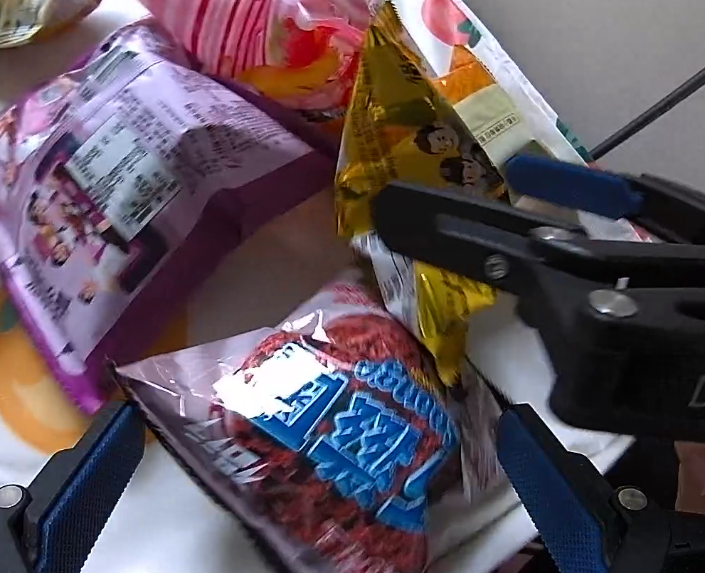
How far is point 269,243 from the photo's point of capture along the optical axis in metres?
0.225

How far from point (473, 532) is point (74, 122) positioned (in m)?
0.266

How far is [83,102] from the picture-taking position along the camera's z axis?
0.158 metres

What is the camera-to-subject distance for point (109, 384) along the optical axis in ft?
0.523

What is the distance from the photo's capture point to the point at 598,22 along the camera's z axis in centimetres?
62.5

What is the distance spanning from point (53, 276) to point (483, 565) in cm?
24.0

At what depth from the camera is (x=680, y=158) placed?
608 mm

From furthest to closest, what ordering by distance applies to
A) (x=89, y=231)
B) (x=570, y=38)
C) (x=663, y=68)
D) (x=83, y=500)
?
(x=570, y=38), (x=663, y=68), (x=89, y=231), (x=83, y=500)

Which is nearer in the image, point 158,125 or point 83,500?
point 83,500

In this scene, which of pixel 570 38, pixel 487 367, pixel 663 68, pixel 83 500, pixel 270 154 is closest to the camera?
pixel 83 500

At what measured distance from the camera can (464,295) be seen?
0.484ft

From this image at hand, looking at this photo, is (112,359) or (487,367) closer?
(112,359)

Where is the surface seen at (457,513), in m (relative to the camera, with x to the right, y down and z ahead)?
(0.050, 0.104, 0.179)

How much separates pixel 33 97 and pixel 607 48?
868 mm

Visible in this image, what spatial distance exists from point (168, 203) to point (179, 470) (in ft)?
0.367

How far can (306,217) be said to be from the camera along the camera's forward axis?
0.238 meters

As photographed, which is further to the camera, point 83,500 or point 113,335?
point 113,335

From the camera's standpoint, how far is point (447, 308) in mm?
148

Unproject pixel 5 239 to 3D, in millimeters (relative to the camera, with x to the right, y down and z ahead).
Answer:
(-171, -24, 165)

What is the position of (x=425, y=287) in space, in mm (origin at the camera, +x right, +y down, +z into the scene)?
(25, 0, 149)

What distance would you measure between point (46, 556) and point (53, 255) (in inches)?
5.42

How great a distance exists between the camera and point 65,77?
171 millimetres

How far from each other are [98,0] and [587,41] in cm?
82.0
